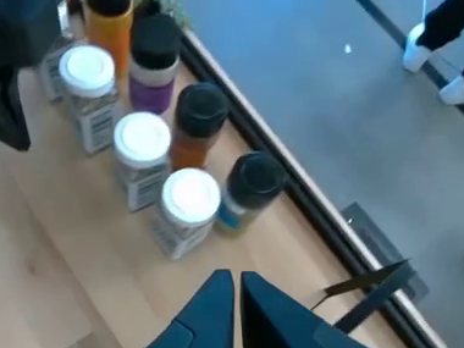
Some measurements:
How wide must the gripper open to fit around the white cap @ column 86, row 66 in mm?
44 mm
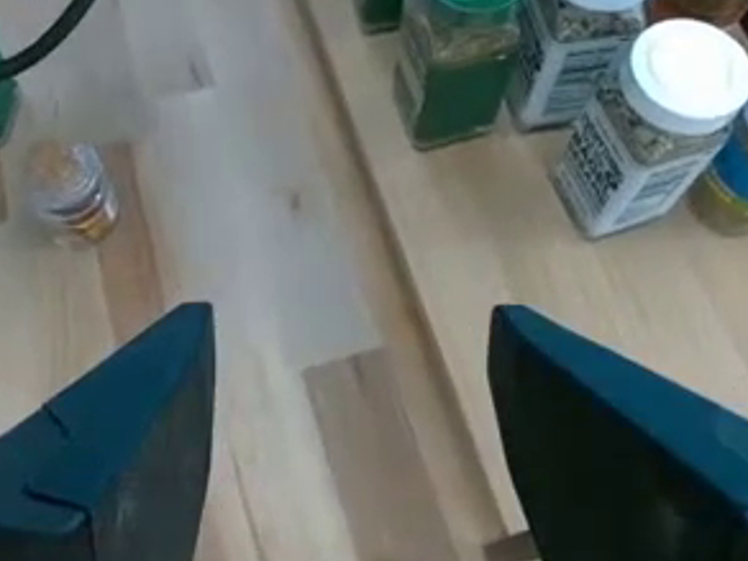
How wide must the gripper open to fit around the white-capped jar @ column 654, row 126 in mm?
53 mm
